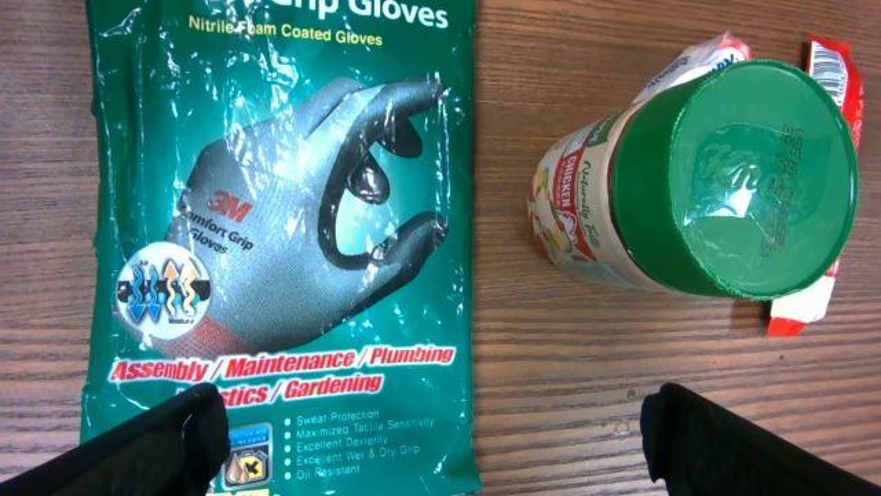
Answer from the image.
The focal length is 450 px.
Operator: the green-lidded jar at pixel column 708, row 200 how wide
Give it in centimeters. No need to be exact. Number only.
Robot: 6
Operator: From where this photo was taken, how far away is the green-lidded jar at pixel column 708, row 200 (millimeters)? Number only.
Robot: 117
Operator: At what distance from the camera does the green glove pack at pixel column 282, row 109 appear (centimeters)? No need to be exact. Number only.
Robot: 16
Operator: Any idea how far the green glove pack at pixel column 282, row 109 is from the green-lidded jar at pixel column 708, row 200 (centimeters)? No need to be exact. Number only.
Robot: 14
